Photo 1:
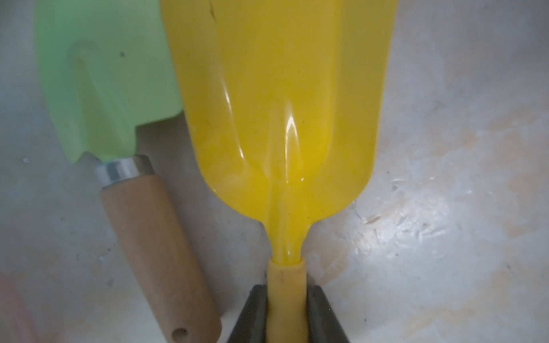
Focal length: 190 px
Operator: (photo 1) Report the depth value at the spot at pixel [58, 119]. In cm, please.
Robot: 8.4 centimeters.
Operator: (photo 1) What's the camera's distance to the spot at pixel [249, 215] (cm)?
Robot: 7.6 centimeters.
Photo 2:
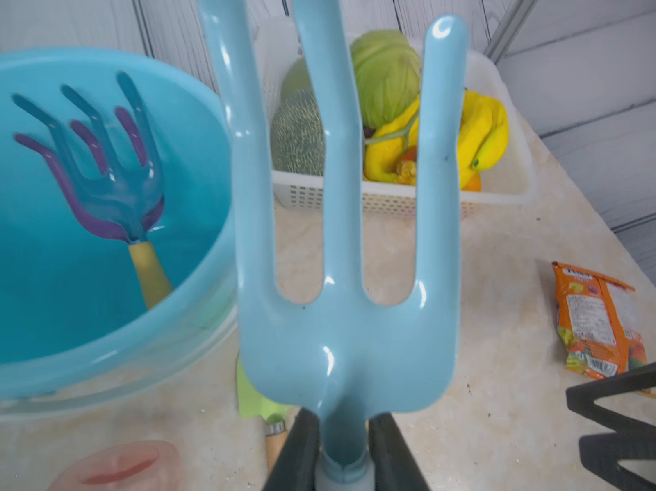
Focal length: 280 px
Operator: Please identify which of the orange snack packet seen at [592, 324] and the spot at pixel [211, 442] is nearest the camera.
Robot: The spot at pixel [211, 442].
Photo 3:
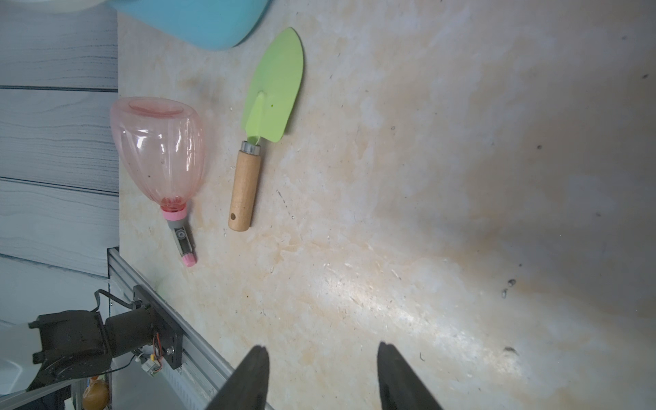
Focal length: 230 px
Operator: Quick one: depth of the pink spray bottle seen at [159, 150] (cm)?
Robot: 23.8 centimeters.
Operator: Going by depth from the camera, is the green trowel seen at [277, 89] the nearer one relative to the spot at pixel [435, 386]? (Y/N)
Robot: N.
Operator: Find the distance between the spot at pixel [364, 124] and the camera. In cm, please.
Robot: 16.9 centimeters.
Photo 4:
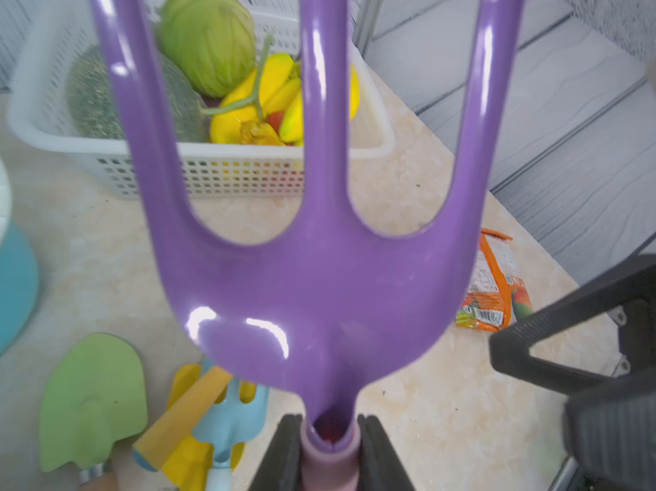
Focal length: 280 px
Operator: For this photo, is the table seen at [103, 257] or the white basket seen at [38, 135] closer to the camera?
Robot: The white basket.
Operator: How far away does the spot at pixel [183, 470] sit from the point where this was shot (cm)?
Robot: 20.1 centimeters.
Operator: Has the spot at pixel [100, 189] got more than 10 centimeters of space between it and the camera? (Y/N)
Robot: Y.
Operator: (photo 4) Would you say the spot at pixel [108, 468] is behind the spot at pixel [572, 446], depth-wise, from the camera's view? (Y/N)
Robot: Y.
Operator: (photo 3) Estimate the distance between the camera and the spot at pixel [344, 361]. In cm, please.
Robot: 19.4 centimeters.
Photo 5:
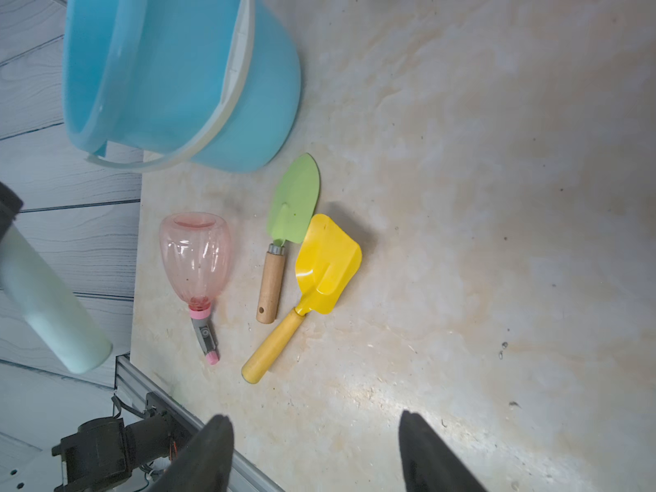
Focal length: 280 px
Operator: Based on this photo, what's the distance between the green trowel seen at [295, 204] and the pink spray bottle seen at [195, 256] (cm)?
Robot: 13.6 centimeters.
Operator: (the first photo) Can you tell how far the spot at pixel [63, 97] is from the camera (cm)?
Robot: 8.1 centimeters.
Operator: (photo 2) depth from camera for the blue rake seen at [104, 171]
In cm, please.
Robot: 23.2 centimeters.
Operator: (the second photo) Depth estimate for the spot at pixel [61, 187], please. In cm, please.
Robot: 23.2 centimeters.
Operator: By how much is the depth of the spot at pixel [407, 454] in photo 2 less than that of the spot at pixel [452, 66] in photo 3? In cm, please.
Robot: 7.8 centimeters.
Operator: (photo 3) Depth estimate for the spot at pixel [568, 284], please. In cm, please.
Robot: 11.4 centimeters.
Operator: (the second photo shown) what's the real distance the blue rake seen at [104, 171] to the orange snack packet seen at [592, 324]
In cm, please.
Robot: 55.6 centimeters.
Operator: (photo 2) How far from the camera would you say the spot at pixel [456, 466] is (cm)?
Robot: 28.1 centimeters.
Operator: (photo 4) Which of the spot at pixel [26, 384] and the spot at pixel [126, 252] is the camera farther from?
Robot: The spot at pixel [126, 252].
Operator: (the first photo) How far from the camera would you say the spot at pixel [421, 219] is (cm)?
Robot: 8.1 centimeters.
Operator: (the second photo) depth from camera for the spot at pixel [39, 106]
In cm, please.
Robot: 21.3 centimeters.
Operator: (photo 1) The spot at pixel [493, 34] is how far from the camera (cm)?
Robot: 7.1 centimeters.
